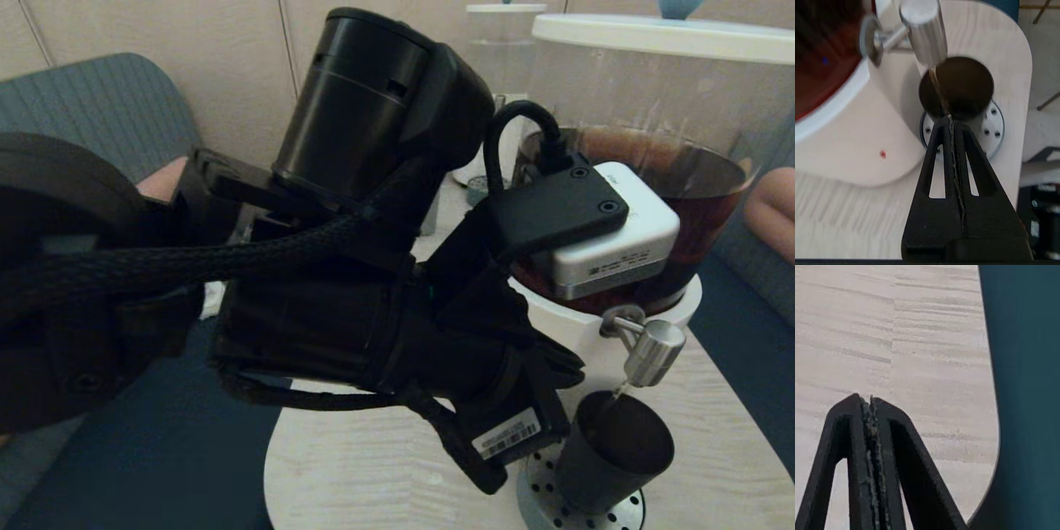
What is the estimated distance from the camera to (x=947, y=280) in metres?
0.460

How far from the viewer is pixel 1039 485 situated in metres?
0.696

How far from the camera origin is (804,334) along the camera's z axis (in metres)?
0.375

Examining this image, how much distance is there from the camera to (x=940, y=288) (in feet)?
1.477

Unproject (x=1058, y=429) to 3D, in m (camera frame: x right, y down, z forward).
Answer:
(0.171, 0.045, 0.777)

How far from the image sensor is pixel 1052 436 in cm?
76.4

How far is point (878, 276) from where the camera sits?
446 millimetres

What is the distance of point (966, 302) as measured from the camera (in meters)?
0.443

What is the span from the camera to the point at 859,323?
397 millimetres

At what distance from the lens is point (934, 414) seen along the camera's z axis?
0.348 m

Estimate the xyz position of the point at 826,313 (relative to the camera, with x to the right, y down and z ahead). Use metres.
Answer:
(-0.077, -0.062, 0.397)
